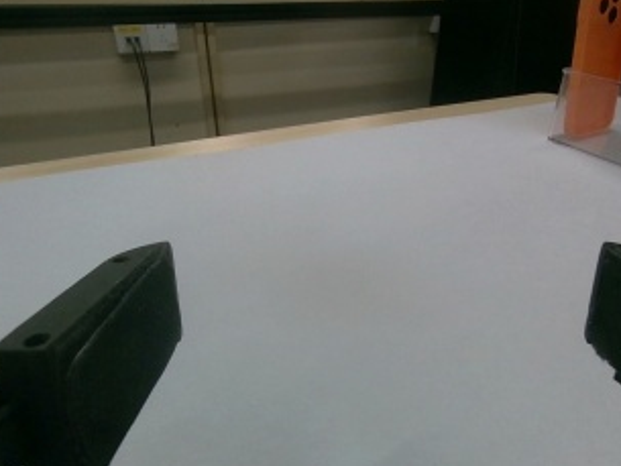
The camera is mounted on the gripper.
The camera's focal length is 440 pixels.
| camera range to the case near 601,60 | 427 mm |
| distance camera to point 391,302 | 242 mm |
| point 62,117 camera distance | 1309 mm |
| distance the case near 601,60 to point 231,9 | 1118 mm |
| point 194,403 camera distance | 190 mm |
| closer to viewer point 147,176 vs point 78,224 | Point 78,224 |
